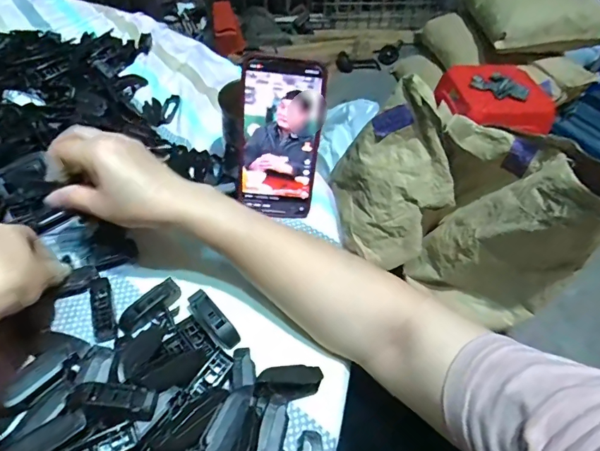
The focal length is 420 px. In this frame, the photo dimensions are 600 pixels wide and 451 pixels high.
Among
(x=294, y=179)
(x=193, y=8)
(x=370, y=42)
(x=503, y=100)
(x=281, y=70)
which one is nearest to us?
(x=281, y=70)

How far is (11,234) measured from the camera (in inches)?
12.14

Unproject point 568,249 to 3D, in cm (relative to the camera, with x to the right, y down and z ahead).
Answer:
(56.6, 5.1, 88.7)

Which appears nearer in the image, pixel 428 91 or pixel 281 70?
pixel 281 70

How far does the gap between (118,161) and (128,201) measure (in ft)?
0.102

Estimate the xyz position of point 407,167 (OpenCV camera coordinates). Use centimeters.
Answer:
(25.9, -14.0, 101.3)

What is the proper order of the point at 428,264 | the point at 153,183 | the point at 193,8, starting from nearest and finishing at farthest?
the point at 153,183 < the point at 428,264 < the point at 193,8

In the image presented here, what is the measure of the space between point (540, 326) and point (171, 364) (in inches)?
57.58

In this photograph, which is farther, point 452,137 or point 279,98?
point 452,137

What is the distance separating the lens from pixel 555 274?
3.177 ft

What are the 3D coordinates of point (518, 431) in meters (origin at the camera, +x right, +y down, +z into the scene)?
(0.126, 0.119, 0.244)

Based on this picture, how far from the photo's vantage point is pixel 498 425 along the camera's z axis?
252 millimetres

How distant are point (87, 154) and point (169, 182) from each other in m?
0.063

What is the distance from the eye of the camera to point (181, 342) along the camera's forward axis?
33.7 centimetres

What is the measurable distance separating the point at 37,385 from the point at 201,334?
0.384 ft

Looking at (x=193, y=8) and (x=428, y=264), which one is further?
(x=193, y=8)

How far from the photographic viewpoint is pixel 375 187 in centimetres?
106.1

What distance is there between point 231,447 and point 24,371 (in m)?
0.181

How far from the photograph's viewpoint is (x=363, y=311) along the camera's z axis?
0.332 m

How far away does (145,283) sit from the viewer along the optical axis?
385 mm

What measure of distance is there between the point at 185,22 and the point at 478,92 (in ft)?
5.176

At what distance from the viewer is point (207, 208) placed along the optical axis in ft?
1.077

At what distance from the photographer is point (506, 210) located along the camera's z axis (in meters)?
0.927
